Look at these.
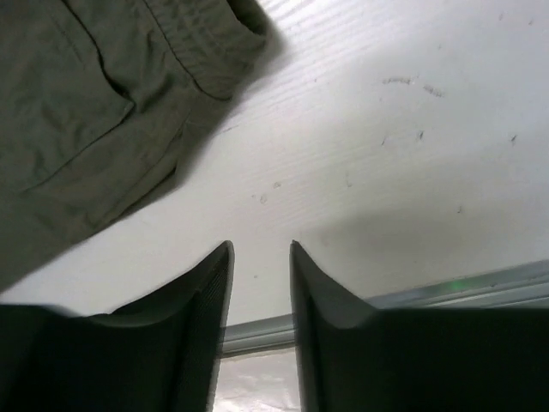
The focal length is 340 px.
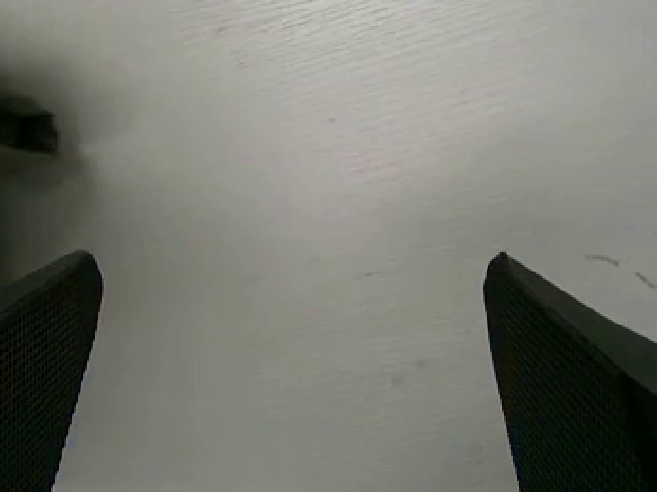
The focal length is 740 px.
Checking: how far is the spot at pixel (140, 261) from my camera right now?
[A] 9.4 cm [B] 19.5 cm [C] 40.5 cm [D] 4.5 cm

[C] 40.5 cm

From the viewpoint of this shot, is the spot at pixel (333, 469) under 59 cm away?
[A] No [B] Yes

[B] Yes

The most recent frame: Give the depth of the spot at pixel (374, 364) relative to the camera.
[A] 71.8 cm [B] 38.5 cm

[B] 38.5 cm

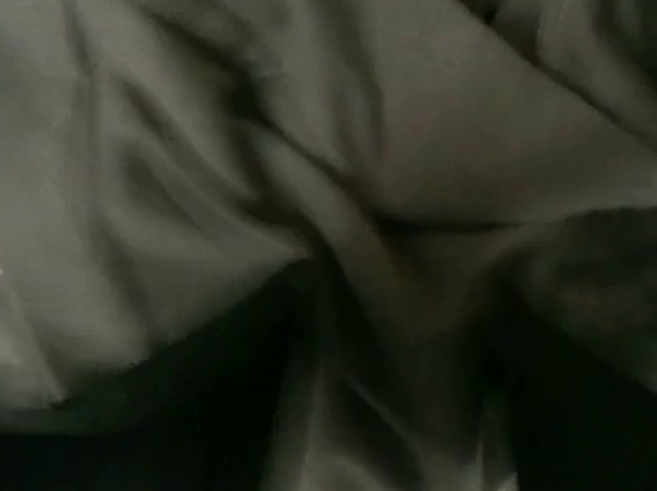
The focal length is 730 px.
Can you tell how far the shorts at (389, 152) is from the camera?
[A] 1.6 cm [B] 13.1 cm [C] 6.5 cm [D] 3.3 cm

[B] 13.1 cm

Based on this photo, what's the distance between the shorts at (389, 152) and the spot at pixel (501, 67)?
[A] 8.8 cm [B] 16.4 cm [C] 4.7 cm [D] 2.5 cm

[D] 2.5 cm

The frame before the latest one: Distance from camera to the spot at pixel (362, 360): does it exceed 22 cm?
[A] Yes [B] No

[A] Yes

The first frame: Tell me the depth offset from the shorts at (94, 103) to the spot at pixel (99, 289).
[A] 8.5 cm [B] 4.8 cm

[A] 8.5 cm

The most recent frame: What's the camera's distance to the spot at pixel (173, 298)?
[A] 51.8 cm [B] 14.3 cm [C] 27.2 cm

[B] 14.3 cm

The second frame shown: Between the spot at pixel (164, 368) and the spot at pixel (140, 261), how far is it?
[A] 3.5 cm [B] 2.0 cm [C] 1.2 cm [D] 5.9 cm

[D] 5.9 cm

